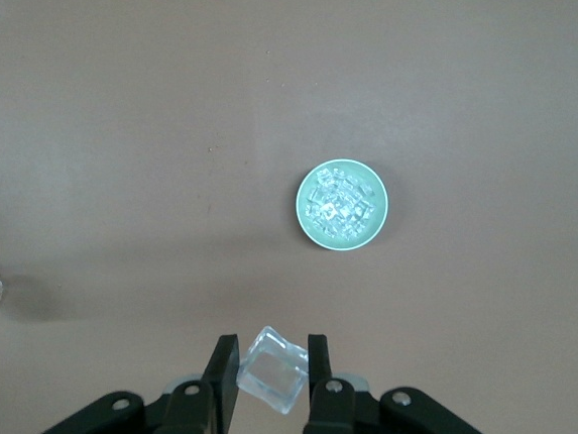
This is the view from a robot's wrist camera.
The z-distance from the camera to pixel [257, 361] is 0.166 meters.
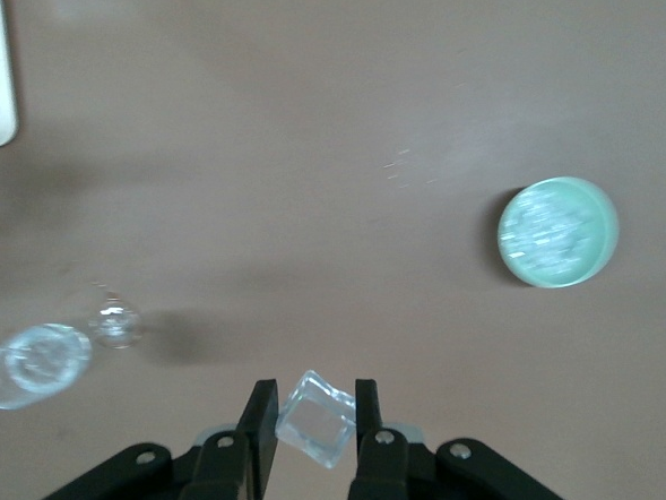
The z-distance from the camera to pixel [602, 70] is 0.553 meters.
